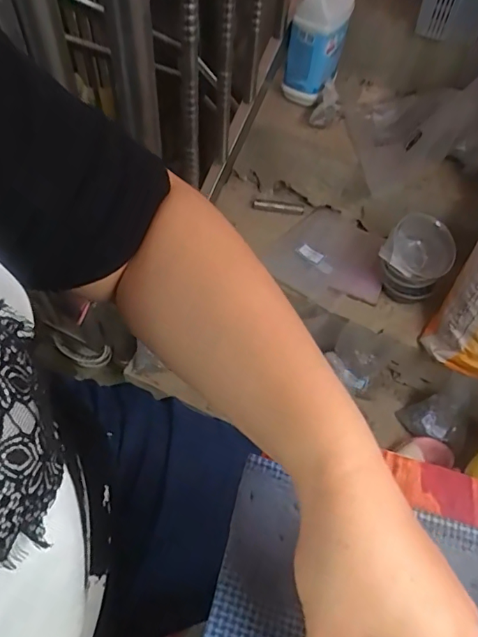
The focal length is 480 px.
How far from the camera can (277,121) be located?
1142mm

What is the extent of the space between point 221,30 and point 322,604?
2.914ft

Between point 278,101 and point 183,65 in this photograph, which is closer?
point 183,65

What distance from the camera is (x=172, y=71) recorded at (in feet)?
2.541

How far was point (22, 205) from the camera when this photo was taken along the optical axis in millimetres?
216

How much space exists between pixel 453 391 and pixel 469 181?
0.431 meters

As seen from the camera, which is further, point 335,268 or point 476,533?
point 335,268

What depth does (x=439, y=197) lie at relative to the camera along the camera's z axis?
1030 mm

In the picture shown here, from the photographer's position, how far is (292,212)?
1198 mm

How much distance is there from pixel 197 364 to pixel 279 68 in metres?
1.039

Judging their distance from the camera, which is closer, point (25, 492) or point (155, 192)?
point (25, 492)

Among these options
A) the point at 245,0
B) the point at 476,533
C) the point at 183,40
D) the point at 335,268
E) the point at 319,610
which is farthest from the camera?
the point at 335,268

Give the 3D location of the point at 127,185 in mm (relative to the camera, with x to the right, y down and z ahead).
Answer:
(-64, -76, 282)

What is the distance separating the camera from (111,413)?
1.515ft

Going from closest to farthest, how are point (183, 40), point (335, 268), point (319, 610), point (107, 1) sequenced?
1. point (319, 610)
2. point (107, 1)
3. point (183, 40)
4. point (335, 268)

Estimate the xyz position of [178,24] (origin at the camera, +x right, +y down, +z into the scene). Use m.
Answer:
(-0.087, -0.424, 0.712)

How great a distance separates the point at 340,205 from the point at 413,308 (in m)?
0.308

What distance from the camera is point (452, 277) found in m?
0.940

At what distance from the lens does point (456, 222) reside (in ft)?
3.385

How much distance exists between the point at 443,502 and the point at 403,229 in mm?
775

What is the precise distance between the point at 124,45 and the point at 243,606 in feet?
1.964

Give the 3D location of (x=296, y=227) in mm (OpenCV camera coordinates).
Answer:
(144, -226, 1204)

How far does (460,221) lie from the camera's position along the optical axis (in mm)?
1028
